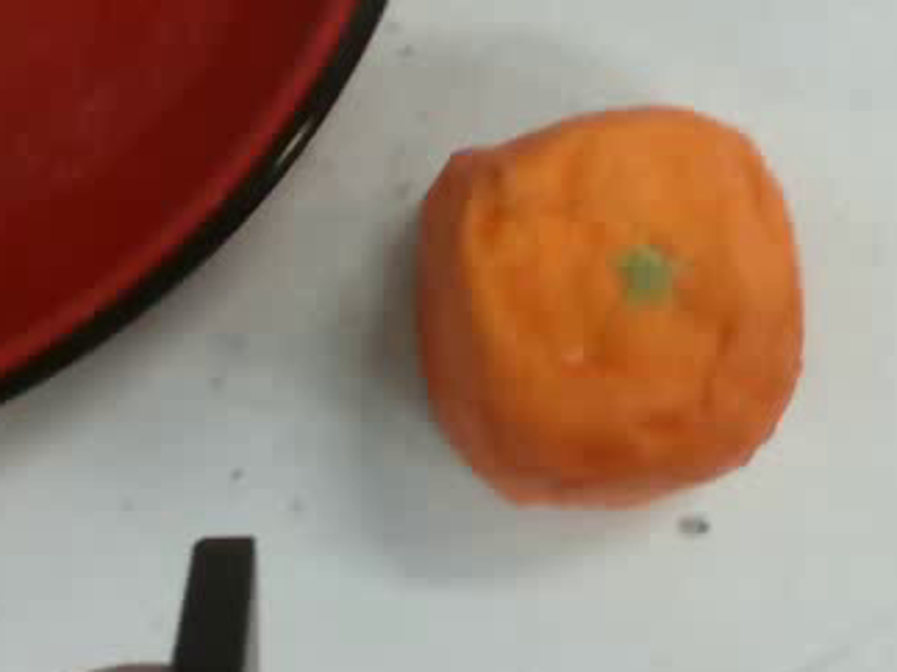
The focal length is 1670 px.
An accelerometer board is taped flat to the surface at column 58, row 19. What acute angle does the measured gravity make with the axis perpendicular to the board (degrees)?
1°
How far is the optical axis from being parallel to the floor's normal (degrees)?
4°
